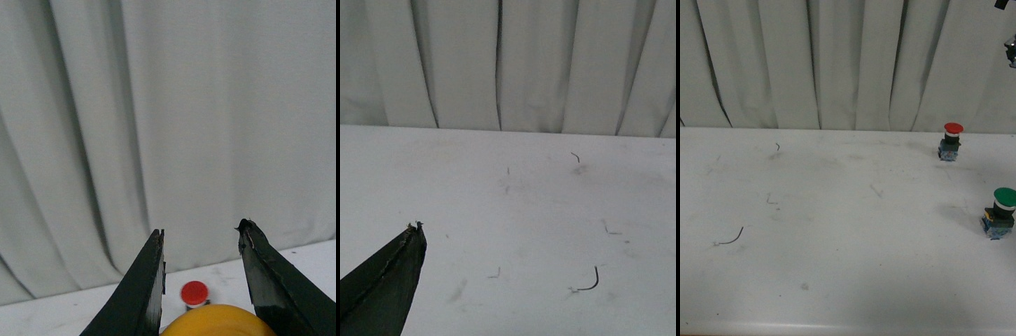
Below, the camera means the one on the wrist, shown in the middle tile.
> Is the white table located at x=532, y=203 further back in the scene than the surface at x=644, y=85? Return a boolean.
false
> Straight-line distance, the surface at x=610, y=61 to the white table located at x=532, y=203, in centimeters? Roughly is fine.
My estimate is 27 cm.
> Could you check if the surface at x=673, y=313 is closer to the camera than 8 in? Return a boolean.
false
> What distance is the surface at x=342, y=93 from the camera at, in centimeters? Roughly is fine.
68 cm, roughly.
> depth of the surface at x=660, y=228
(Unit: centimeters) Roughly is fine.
Roughly 47 cm from the viewpoint.
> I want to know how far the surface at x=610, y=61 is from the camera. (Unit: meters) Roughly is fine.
0.58 m.
